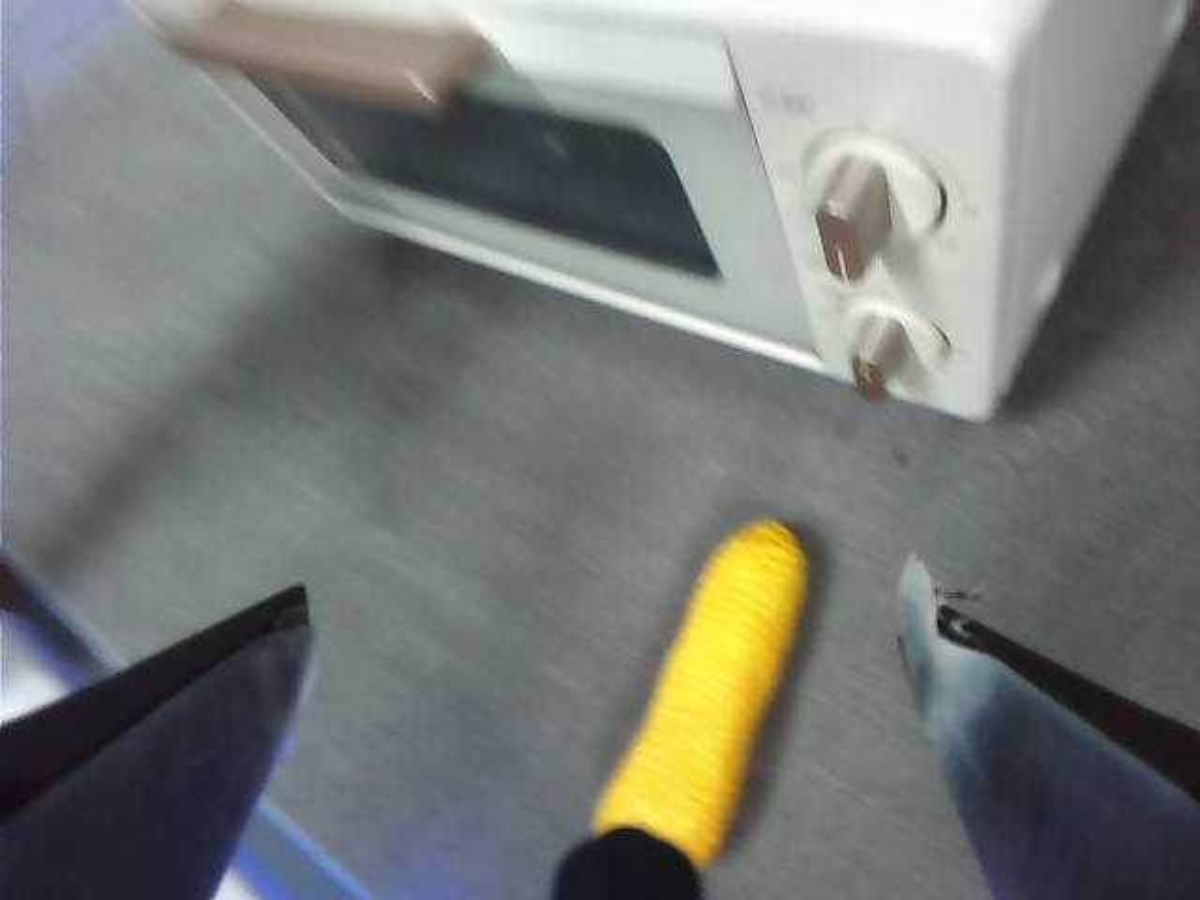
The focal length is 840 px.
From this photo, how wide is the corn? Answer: 4.1 cm.
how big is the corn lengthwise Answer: 12.2 cm.
